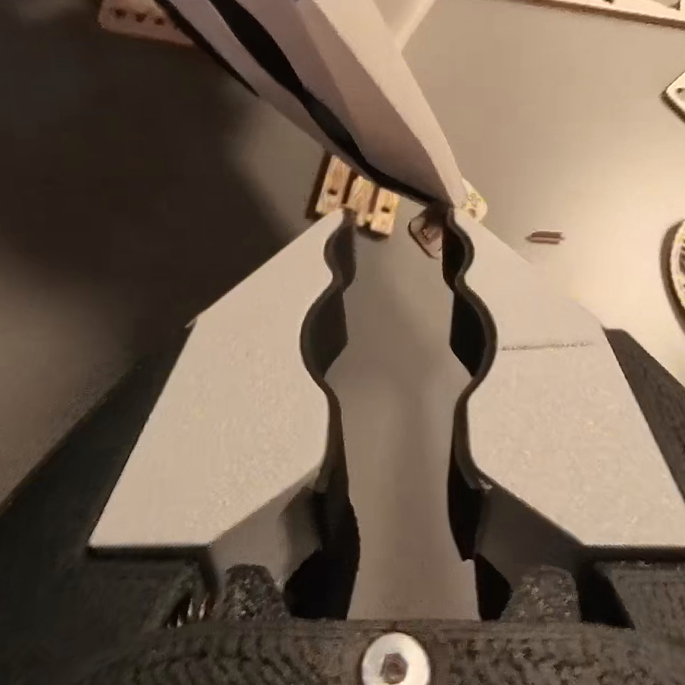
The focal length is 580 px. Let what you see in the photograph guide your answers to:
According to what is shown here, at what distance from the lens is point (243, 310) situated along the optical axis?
0.10 metres

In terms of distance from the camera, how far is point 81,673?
5.7cm

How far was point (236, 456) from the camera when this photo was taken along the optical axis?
79mm

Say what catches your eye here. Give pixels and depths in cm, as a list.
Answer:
- grey table (570, 115): 21.5 cm

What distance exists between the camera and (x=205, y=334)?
0.10m

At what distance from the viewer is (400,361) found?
0.18 meters

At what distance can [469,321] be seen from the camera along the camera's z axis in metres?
0.10

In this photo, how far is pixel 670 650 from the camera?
53mm

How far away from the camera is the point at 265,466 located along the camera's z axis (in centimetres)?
7.7
